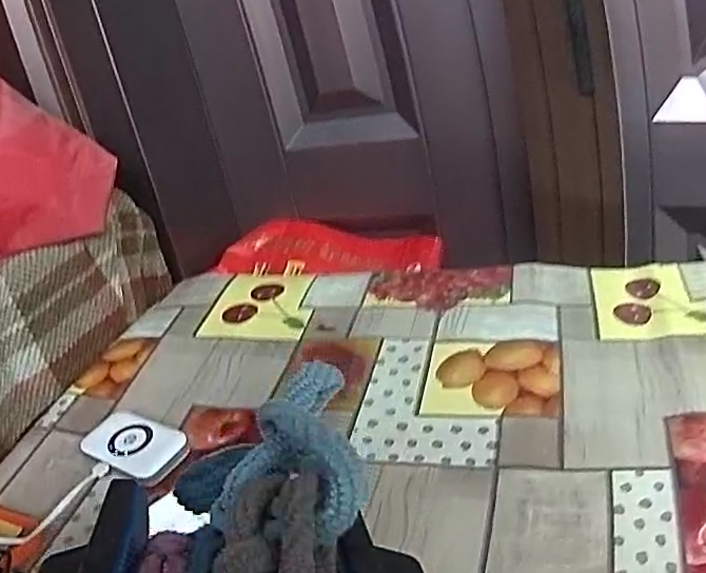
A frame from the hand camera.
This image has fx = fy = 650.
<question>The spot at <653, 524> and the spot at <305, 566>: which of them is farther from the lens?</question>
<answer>The spot at <653, 524>.</answer>
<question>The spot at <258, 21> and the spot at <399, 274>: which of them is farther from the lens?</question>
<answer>The spot at <258, 21>.</answer>
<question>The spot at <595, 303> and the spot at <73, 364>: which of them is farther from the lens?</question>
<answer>The spot at <73, 364>.</answer>
